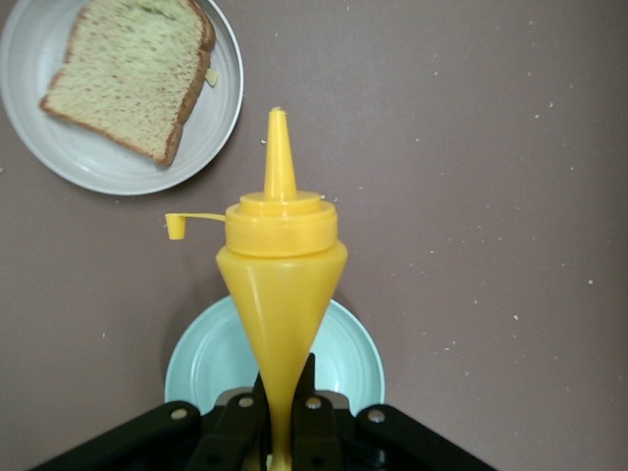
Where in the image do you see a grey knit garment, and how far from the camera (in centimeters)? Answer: not in frame
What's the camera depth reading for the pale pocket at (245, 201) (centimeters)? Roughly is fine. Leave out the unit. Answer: no pale pocket in view
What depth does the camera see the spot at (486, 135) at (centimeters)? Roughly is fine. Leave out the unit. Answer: 38
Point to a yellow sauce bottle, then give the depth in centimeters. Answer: (280, 285), 11 cm
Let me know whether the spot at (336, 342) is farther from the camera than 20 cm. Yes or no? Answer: yes
